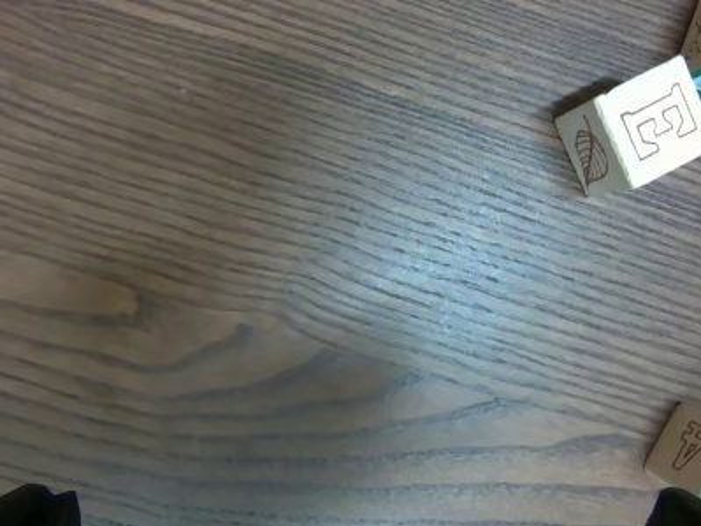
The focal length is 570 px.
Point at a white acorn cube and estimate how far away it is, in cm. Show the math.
Location: (636, 132)
Edge pixels: (615, 89), (659, 177)
Span in pixels = √((659 - 615)² + (177 - 89)²) = 98 px
True span ≈ 3.0 cm
Depth = focal length × true span / span in pixels = 570 × 3.0 / 98 = 17.4 cm
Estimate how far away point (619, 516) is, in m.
0.215
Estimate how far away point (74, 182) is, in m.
0.191
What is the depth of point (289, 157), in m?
0.195
